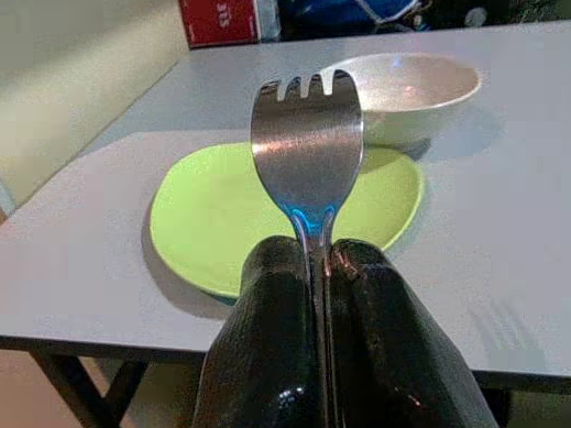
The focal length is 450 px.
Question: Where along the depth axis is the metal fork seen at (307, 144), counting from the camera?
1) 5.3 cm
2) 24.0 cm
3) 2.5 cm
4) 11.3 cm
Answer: 4

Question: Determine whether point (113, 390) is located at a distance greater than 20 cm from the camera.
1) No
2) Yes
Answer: 2

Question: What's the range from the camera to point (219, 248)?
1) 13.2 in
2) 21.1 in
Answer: 1

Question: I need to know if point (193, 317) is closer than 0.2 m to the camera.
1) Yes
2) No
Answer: 2

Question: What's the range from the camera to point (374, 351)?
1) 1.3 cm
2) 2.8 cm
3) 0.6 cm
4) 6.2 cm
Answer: 4

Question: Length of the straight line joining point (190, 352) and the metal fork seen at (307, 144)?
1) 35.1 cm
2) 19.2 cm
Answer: 2

